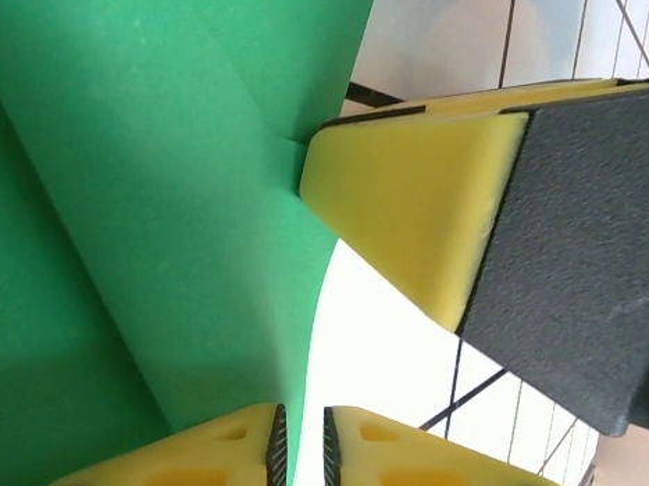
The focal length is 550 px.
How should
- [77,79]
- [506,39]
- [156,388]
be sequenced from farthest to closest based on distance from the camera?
1. [506,39]
2. [156,388]
3. [77,79]

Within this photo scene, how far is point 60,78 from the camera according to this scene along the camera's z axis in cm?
6.3

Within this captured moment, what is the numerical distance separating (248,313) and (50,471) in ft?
0.129

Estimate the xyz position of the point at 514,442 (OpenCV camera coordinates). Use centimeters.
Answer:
(10.2, 10.7, 30.2)

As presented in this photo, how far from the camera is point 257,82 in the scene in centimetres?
9.4

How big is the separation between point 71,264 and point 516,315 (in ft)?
0.212

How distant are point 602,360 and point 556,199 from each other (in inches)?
1.07

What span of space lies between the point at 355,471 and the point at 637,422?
0.192 ft

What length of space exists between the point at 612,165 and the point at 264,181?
0.054 meters

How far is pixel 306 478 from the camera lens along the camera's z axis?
13.2cm

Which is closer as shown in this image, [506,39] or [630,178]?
[630,178]

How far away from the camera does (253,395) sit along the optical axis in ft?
0.344

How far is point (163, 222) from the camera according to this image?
8.0 centimetres

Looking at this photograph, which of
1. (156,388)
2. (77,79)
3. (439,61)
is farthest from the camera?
(439,61)

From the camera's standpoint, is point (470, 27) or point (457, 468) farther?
point (470, 27)

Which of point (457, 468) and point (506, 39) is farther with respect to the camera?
point (506, 39)

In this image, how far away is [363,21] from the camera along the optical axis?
11.5cm

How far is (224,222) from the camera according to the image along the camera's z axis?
0.090 m

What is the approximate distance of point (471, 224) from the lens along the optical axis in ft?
0.263

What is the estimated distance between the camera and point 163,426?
9.1cm

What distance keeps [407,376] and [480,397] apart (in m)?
0.079

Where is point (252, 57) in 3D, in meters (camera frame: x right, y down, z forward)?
(-0.012, -0.031, 0.092)

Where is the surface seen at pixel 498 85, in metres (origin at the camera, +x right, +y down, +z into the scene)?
(0.059, -0.054, 0.190)
